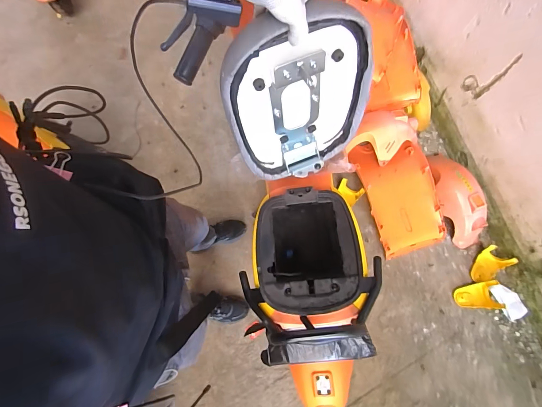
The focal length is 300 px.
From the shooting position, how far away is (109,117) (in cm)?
155.5

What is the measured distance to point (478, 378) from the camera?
1211 mm

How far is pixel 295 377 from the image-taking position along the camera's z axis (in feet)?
2.73

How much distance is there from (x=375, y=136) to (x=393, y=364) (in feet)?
3.17

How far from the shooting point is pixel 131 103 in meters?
1.56

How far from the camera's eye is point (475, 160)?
1301mm

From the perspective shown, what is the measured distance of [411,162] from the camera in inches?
52.83

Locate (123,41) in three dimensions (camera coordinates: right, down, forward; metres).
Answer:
(-0.851, -0.932, 1.697)

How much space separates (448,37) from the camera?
1.29m

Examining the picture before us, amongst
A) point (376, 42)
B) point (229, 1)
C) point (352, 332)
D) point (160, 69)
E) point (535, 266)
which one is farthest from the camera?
point (160, 69)

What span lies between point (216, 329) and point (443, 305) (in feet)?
3.25

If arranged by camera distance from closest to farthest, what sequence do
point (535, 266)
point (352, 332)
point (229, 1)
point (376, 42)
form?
point (229, 1)
point (352, 332)
point (535, 266)
point (376, 42)

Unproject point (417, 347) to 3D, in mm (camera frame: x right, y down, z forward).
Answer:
(625, 612, 1255)

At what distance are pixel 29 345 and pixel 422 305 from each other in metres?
1.40

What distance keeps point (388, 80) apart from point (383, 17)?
309 millimetres

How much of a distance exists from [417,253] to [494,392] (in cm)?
60.4

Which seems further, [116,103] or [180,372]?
[116,103]

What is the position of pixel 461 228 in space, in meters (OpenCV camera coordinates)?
(0.823, 0.106, 1.272)

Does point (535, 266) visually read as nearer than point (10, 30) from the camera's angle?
Yes

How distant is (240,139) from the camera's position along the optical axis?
1.798ft

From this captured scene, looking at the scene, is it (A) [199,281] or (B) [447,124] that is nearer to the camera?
(A) [199,281]

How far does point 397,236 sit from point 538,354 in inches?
29.27

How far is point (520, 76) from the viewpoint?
1045 millimetres
